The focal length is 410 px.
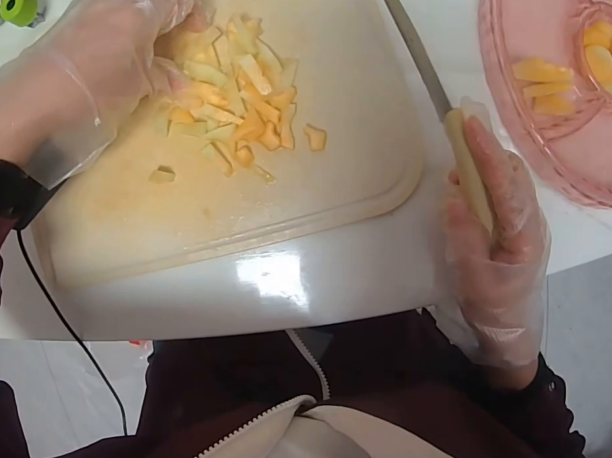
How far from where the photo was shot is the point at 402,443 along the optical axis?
173 mm

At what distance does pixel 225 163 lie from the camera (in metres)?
0.29

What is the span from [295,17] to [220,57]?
6.4 cm

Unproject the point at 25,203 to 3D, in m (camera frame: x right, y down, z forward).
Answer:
(-0.182, -0.013, 0.220)

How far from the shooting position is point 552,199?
0.941ft

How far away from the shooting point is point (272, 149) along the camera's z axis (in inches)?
11.04

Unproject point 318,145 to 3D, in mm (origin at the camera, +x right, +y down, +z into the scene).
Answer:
(9, -58, 283)

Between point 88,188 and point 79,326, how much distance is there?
13.3 centimetres

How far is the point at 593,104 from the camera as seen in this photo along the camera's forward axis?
25.5 centimetres

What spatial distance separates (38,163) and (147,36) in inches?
4.12

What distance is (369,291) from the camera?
31.3 cm

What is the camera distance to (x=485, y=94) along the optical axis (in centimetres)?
27.8

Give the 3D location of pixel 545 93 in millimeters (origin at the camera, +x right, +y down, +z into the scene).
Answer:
(195, -100, 271)

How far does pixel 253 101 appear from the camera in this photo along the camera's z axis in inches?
10.93

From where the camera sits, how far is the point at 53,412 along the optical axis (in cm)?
116.9
